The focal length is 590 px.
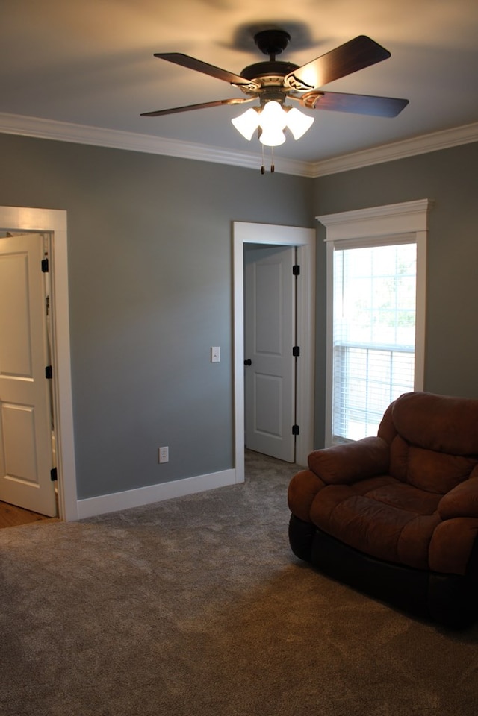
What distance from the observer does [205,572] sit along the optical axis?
10.9 ft

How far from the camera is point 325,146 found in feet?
14.5

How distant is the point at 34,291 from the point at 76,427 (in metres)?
0.98

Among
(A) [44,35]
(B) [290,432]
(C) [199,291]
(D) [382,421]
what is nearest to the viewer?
(A) [44,35]

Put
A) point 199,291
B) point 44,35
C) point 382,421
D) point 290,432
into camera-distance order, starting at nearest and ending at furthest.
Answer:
point 44,35 → point 382,421 → point 199,291 → point 290,432

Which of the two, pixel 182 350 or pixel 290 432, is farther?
pixel 290 432

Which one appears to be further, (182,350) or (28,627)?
(182,350)

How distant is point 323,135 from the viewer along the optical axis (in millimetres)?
4070

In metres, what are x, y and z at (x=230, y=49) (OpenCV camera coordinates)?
(-0.04, -1.40, 2.67)

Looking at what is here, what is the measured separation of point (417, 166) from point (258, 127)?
7.06ft

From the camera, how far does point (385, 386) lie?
468cm

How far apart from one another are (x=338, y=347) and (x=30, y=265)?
2.58 m

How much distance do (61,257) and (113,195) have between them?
595mm

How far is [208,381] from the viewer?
467 cm

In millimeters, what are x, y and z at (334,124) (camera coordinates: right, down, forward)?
(618, -1515, 3805)

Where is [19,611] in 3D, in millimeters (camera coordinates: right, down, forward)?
(-1099, 1270, 2928)

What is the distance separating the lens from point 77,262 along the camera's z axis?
3.97 m

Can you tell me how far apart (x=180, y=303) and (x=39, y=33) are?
2.26m

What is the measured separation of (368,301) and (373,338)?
306 millimetres

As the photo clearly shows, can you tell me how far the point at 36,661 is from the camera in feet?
8.30

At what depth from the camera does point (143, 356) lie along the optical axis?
432cm

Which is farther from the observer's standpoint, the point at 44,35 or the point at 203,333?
the point at 203,333

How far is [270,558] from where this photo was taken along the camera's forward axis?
3508 mm
